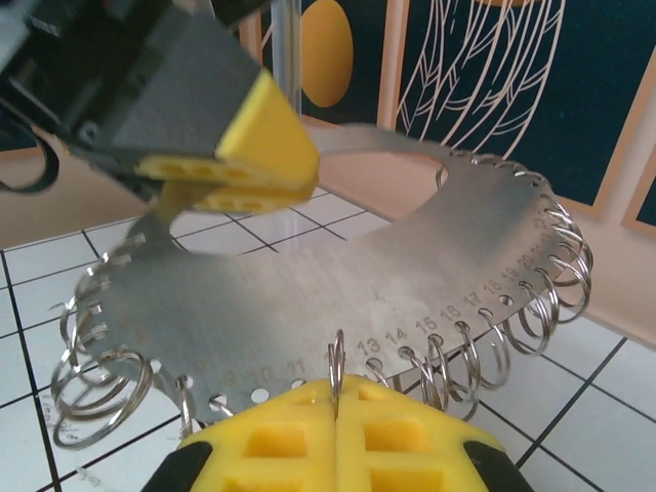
Which is at a greater distance from the camera, pixel 304,80 or pixel 393,420?
=> pixel 304,80
If you measured from the camera, would pixel 303,224 or pixel 462,412 be closer?
=> pixel 462,412
What's the distance between pixel 58,134 and pixel 304,80 (centimeters)?
=> 71.6 centimetres
What distance separates pixel 58,134 from the camera (centimeters)?
=> 13.7 centimetres
